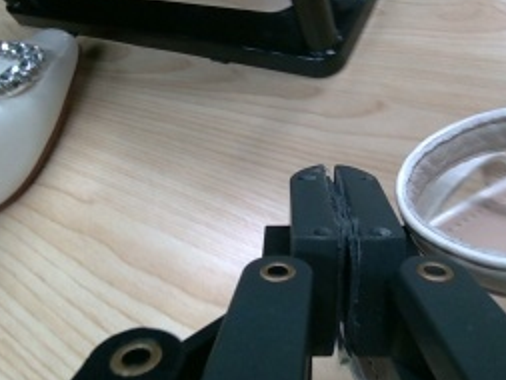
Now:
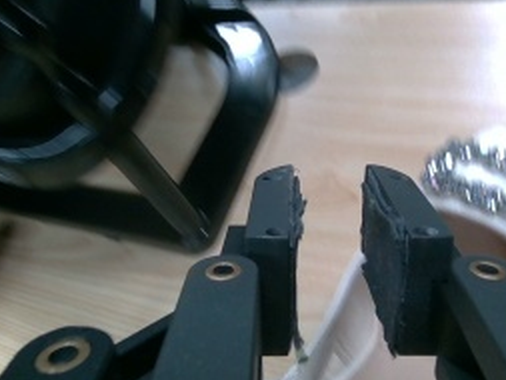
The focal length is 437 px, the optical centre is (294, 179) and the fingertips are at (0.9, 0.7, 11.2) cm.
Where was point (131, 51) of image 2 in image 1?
out of view
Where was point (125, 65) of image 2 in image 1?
out of view
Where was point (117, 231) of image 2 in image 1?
[225, 51]
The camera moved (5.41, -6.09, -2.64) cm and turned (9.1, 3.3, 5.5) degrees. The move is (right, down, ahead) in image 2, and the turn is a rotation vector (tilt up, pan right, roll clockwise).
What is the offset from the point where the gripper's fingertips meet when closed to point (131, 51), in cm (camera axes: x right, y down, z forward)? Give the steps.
Match in image 1: out of view, so can't triangulate
Depth ≈ 17.4 cm
Right of the camera ≈ -6.6 cm
Down from the camera ≈ -5.2 cm
From the fingertips = (right, down, depth) - fingertips = (-6.6, -5.2, 17.4) - (0.9, 0.7, 11.2) = (-7.5, -5.9, 6.2) cm
Would the fingertips close on that exact spot? no
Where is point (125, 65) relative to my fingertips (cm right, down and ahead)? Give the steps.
Match in image 1: out of view, so can't triangulate
Depth ≈ 17.4 cm
Right of the camera = (x - centre x) × depth / focal length = (125 - 294) × 17.4 / 437 = -6.7 cm
Down from the camera = (y - centre y) × depth / focal length = (65 - 179) × 17.4 / 437 = -4.5 cm
From the fingertips = (right, down, depth) - fingertips = (-6.7, -4.5, 17.4) - (0.9, 0.7, 11.2) = (-7.6, -5.2, 6.2) cm
Would the fingertips close on that exact spot? no
